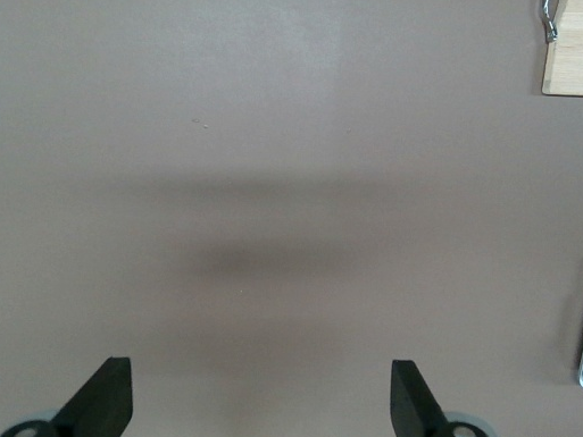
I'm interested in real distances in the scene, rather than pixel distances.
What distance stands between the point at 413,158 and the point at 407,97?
7.5 cm

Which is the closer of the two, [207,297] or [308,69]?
[308,69]

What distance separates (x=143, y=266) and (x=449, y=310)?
40.8cm

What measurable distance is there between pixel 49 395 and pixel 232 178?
1.293ft

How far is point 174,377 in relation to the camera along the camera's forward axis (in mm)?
606

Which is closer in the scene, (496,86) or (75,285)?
(496,86)

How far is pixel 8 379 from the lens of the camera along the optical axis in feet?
1.951

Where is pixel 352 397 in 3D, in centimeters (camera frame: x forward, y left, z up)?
(62.7, -8.7, -25.3)

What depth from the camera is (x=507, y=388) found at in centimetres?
63.6

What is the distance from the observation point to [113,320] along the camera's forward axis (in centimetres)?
58.0

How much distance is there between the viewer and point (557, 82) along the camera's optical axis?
0.520 meters

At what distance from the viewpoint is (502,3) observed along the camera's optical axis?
1.635 feet

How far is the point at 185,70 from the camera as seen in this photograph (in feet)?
1.647

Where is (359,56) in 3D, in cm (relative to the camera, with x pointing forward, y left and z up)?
(50.7, -8.0, 19.0)

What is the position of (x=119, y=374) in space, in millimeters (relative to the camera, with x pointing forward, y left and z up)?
(145, 56, -51)

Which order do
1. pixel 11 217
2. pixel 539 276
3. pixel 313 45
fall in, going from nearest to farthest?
1. pixel 313 45
2. pixel 11 217
3. pixel 539 276

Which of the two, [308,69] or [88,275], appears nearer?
[308,69]

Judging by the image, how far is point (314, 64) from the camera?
50.7 cm

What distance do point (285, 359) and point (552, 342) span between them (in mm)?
375

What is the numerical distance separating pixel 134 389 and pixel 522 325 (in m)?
0.541

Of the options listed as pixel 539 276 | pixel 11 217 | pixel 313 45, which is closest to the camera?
pixel 313 45

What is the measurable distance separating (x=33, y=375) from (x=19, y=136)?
12.58 inches

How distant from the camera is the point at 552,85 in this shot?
52.0 centimetres
